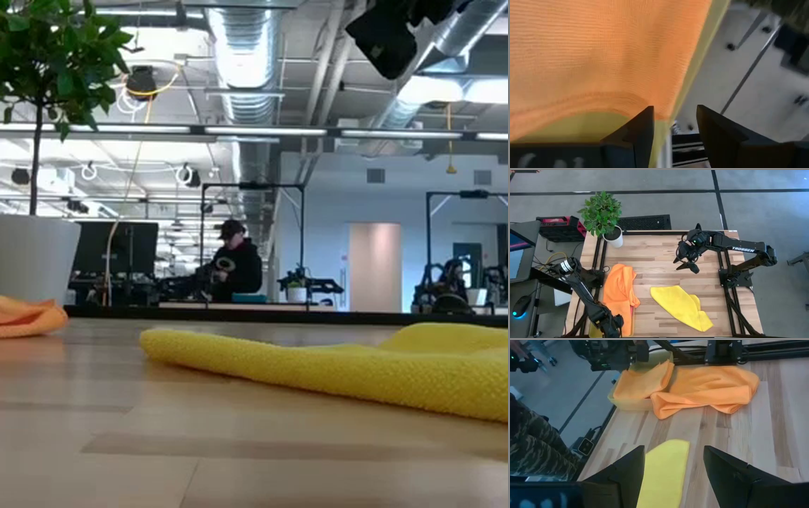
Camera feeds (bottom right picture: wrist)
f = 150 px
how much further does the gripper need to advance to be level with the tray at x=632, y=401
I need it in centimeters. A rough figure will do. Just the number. 40
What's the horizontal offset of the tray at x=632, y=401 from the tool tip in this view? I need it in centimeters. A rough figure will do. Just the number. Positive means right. -10
